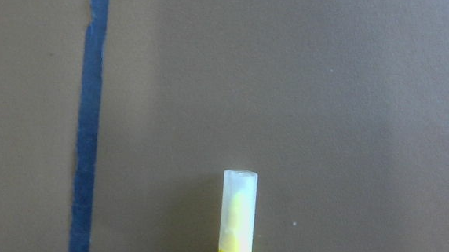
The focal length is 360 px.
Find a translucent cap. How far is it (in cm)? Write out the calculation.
Location: (240, 183)
Opposite edges: (221, 211), (255, 214)
Apparent size = √((255 - 221)² + (214 - 211)²) = 34 px
True size ≈ 1.6 cm
Distance from the camera = focal length × true size / apparent size = 360 × 1.6 / 34 = 16.9 cm
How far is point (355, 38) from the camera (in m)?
0.180
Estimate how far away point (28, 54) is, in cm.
17.6
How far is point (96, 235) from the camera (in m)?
0.176
